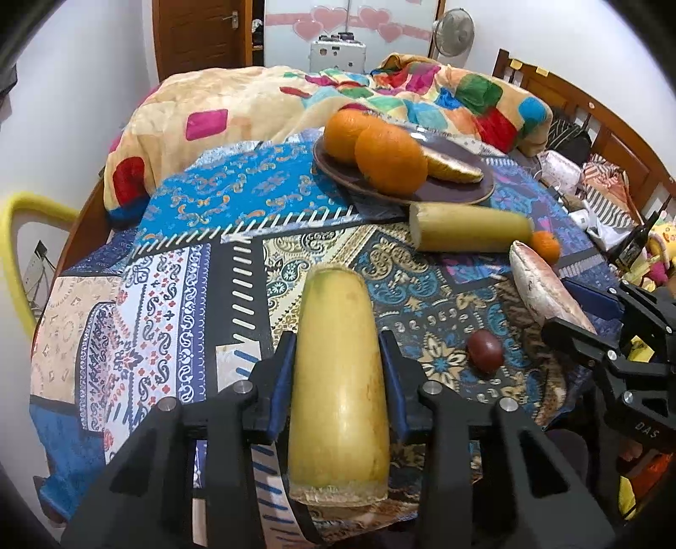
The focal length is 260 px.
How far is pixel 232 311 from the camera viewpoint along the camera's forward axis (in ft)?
0.477

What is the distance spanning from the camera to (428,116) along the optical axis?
0.532 metres

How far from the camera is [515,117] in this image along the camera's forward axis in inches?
19.23

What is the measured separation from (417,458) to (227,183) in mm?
266

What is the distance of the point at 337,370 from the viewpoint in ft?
0.291

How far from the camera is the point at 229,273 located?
16.4 centimetres

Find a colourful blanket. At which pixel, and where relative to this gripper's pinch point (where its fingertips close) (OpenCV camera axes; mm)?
(237, 106), offset (-213, -384, 304)

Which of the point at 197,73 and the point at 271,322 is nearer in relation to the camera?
the point at 271,322

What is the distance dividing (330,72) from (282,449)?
46.23 inches

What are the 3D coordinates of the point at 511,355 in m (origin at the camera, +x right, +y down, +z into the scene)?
(0.108, 0.052, 0.131)

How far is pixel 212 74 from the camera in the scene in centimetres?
51.2

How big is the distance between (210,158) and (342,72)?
33.38 inches

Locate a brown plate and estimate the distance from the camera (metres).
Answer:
[461,190], 0.226 metres

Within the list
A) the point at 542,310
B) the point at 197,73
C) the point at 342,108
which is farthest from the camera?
the point at 197,73

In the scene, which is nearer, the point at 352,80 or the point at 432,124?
the point at 432,124

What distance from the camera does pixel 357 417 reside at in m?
0.075

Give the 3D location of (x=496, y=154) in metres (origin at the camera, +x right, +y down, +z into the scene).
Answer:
(0.249, -0.186, 0.325)

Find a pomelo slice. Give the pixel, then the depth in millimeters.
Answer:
[452, 167], 220 millimeters

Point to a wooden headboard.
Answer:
(600,127)

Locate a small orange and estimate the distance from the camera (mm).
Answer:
[546, 245], 168 mm

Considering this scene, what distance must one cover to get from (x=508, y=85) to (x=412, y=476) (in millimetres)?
893

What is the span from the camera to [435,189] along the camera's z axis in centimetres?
22.7

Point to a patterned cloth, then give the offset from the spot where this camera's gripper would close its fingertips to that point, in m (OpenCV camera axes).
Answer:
(178, 270), offset (-0.116, -0.036, 0.031)
